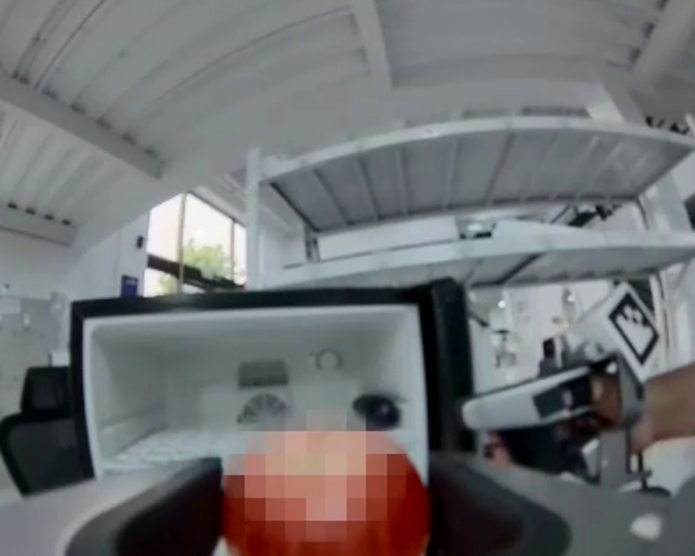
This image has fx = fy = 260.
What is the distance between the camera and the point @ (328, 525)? 6.7 cm from the camera.
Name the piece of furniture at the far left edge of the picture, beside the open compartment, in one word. Chair
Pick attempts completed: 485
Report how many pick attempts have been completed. 485 pick attempts
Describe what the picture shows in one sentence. A gripper holds a round red object, partly pixelated, in front of an open white-lined compartment with a dark frame, with metal shelving and a window behind it.
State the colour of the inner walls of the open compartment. The inner walls are white.
